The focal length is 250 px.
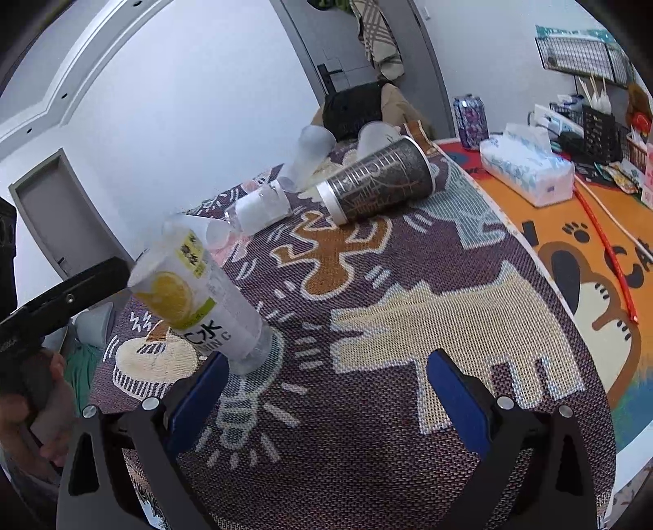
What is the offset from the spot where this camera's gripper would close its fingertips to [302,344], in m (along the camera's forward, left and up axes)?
(0.087, 0.022, -0.021)

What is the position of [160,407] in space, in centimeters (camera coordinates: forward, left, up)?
(6.4, 5.7, -4.4)

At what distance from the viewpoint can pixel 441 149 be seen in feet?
1.462

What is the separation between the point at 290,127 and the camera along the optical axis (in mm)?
1545

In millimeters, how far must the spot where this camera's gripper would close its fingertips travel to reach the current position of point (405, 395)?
71

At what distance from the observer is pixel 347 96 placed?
0.838m

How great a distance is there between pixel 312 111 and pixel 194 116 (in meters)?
0.914

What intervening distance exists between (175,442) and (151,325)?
0.376 meters

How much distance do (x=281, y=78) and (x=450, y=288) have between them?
1.799 meters

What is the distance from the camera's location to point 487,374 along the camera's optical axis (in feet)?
0.447

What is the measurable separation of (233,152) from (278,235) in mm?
1702

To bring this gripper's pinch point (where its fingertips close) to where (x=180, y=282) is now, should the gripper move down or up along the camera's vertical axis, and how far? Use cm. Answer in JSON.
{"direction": "up", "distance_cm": 3.5}

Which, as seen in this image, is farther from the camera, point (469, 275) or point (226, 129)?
point (226, 129)

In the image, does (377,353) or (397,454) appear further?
(377,353)

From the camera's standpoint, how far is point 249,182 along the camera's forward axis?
59.6 cm

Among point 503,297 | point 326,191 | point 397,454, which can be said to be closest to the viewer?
point 397,454

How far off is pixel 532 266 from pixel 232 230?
1.525 ft

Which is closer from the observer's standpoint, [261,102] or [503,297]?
[503,297]

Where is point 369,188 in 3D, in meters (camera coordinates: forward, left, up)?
(0.279, -0.050, 0.108)

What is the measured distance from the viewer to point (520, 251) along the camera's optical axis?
0.607 ft

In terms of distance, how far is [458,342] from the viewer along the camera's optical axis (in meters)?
0.162

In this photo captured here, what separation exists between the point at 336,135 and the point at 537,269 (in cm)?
100.6

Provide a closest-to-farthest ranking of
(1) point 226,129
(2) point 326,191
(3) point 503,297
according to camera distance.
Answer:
(3) point 503,297 → (2) point 326,191 → (1) point 226,129

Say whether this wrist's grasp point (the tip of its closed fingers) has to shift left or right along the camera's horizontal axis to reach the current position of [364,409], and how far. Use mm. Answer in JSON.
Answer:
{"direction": "right", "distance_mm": 25}

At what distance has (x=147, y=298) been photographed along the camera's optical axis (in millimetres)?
134

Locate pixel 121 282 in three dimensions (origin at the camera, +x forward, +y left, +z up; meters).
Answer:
(0.102, 0.112, -0.002)

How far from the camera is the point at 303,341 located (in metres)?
0.218
